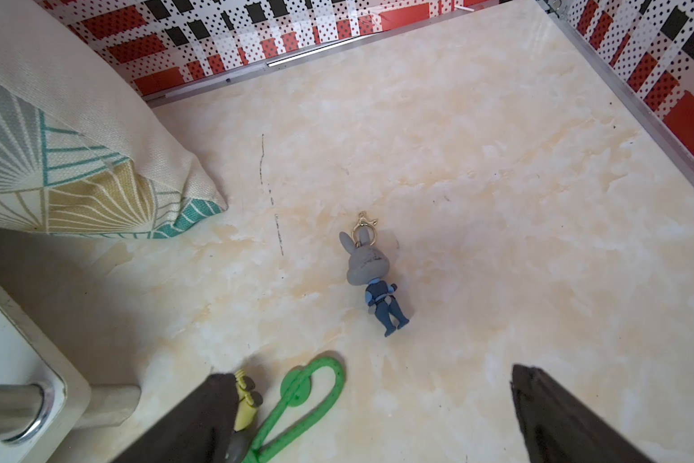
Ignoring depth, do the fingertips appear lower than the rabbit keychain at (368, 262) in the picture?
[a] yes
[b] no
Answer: a
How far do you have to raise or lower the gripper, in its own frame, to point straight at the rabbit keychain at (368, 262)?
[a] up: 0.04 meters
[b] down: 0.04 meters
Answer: b
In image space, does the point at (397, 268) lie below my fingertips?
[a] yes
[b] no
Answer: b
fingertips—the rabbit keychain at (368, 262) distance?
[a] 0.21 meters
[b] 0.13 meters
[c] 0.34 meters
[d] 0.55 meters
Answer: b
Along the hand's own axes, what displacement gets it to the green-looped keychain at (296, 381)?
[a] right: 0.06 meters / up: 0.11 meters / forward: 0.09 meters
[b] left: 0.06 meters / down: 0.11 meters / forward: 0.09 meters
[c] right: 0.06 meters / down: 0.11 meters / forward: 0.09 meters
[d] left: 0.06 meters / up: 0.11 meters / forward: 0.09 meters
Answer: b
